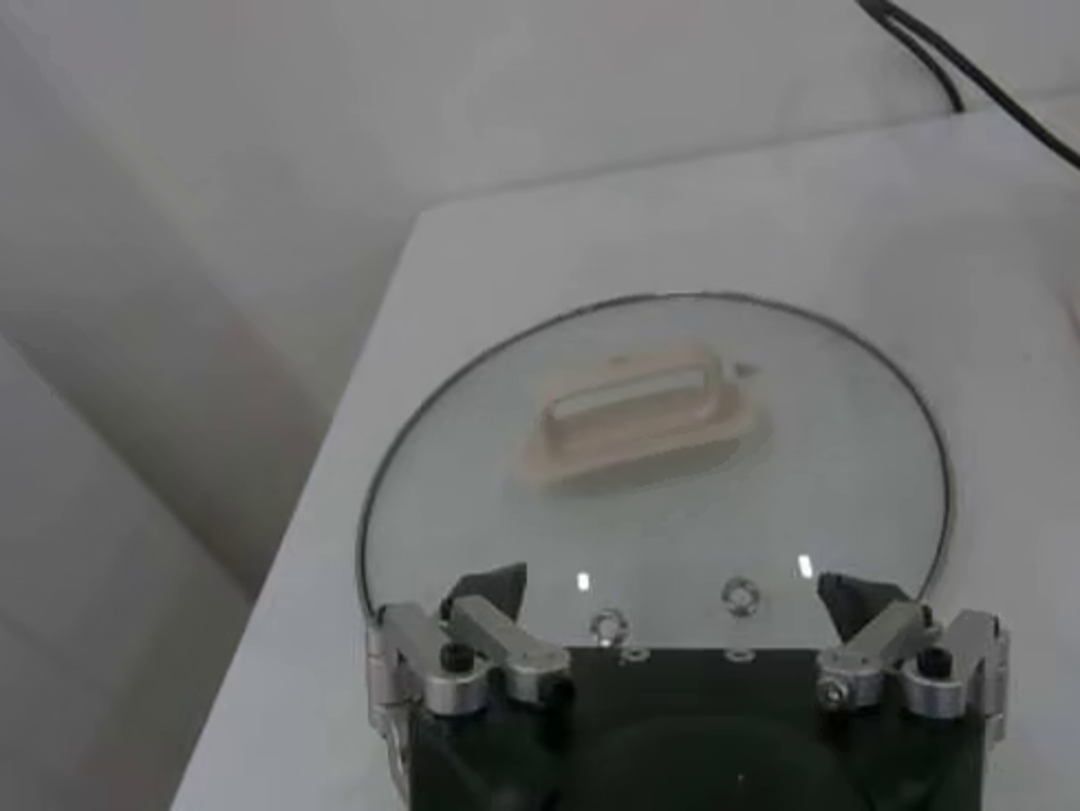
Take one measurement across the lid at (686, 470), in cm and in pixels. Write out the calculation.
Actual span ≈ 28.4 cm
Edges: (380, 470), (948, 470)
Span in the image = 948 - 380 = 568 px
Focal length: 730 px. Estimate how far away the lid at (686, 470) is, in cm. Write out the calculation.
Distance from the camera = focal length * actual span / span in the image = 730 * 28.4 / 568 = 36.5 cm
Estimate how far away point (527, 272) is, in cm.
51.1
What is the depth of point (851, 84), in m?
0.57
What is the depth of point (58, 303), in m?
0.66
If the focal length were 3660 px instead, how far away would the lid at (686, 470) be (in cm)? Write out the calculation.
Distance from the camera = focal length * actual span / span in the image = 3660 * 28.4 / 568 = 183.0 cm
